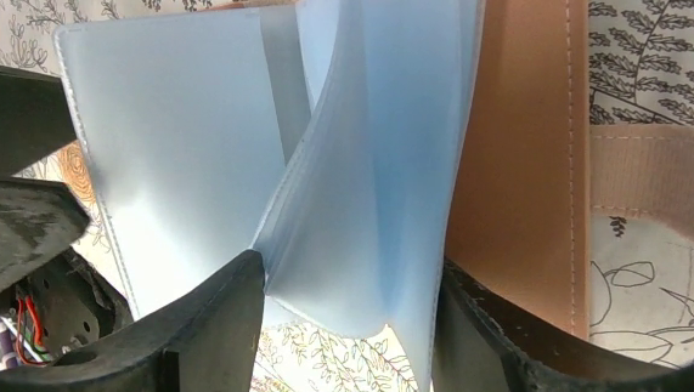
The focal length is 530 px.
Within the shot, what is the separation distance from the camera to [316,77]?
14.1 centimetres

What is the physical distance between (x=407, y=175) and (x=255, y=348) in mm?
59

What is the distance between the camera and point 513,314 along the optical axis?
0.311 ft

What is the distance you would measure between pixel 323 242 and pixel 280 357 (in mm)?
91

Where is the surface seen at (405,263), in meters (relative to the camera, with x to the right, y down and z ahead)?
(0.015, 0.018, 0.136)

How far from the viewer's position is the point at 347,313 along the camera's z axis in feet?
0.472

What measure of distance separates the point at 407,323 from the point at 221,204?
0.229ft

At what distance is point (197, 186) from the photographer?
0.165 m

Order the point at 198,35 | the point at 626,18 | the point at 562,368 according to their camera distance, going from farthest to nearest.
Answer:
the point at 198,35, the point at 626,18, the point at 562,368

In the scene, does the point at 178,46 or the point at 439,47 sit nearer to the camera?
the point at 439,47

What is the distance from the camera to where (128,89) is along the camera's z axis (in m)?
0.158

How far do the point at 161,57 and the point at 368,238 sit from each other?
3.22 inches

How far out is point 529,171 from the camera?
12.3 cm

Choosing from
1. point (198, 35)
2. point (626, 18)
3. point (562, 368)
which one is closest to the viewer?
point (562, 368)

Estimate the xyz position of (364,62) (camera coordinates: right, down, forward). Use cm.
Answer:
(0.4, -3.2, 12.5)

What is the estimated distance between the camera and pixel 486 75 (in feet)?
0.398

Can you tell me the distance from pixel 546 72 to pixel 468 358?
63mm

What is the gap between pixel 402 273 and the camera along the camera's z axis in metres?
0.137

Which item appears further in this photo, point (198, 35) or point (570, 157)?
point (198, 35)

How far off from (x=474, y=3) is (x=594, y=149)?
0.044 meters

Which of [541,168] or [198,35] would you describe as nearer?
[541,168]

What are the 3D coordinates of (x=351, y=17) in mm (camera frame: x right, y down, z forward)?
(1, -42, 123)

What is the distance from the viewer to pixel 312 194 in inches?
5.20
